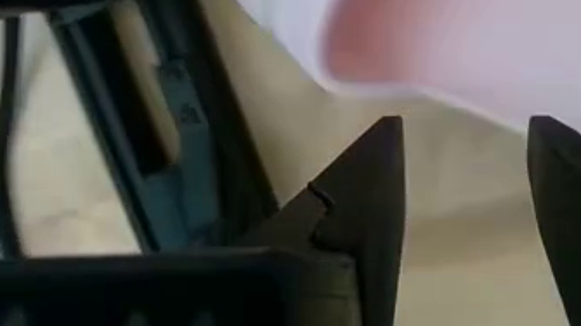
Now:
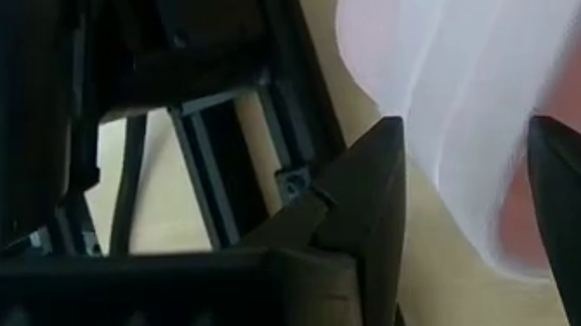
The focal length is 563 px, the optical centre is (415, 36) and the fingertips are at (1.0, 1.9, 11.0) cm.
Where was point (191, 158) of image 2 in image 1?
[73, 65]
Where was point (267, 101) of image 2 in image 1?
[144, 5]
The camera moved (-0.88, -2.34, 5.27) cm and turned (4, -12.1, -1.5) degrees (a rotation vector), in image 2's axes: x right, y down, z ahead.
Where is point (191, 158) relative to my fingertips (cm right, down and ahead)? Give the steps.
Match in image 1: (73, 65)
Lens distortion: small
Corrected for the turn = (73, 65) rotated by (-4, 12.1, 1.5) degrees = (217, 93)
Shift in y = 93 - 158 = -65 px
Pixels from centre = 93 - 36 = 57 px
Depth = (focal length * move down - pixels from centre * move ahead) / shift = (563 * (-2.34) - 57 * 5.27) / (-65) = (-1317.42 - 300.39) / (-65) = -1617.81 / (-65) = 24.9 cm
Right of the camera = (x - centre x) * depth / focal length = (191 - 415) * 24.9 / 563 = -9.9 cm
Down from the camera = (y - centre y) * depth / focal length = (158 - 36) * 24.9 / 563 = 5.4 cm
From the fingertips = (right, down, depth) - fingertips = (-9.9, 5.4, 24.9) - (1.0, 1.9, 11.0) = (-10.9, 3.5, 13.9) cm
If I closed now, would that point be between the fingertips? no
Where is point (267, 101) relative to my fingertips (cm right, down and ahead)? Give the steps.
Match in image 1: (144, 5)
Lens distortion: small
Corrected for the turn = (144, 5) rotated by (-4, 12.1, 1.5) degrees = (279, 40)
Shift in y = 40 - 101 = -61 px
Pixels from centre = 40 - 36 = 4 px
Depth = (focal length * move down - pixels from centre * move ahead) / shift = (563 * (-2.34) - 4 * 5.27) / (-61) = (-1317.42 - 21.08) / (-61) = -1338.5 / (-61) = 21.9 cm
Right of the camera = (x - centre x) * depth / focal length = (267 - 415) * 21.9 / 563 = -5.8 cm
Down from the camera = (y - centre y) * depth / focal length = (101 - 36) * 21.9 / 563 = 2.5 cm
From the fingertips = (right, down, depth) - fingertips = (-5.8, 2.5, 21.9) - (1.0, 1.9, 11.0) = (-6.8, 0.6, 10.9) cm
If I closed now, would that point be between the fingertips? no
